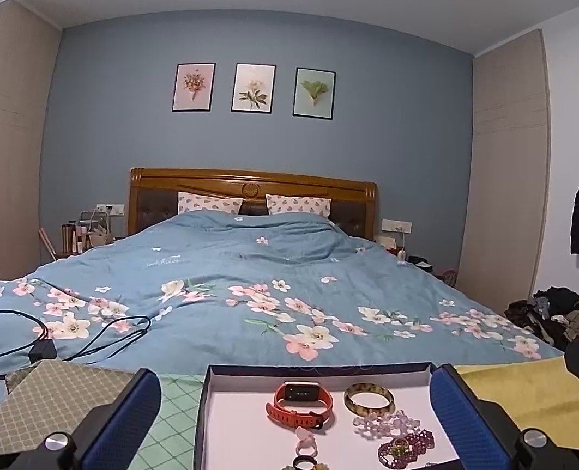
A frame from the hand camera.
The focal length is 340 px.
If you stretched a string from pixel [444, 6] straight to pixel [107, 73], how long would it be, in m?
2.61 m
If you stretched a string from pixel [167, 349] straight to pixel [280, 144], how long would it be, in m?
2.08 m
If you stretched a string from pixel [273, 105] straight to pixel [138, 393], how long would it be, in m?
2.52 m
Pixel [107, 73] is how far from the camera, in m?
2.23 m
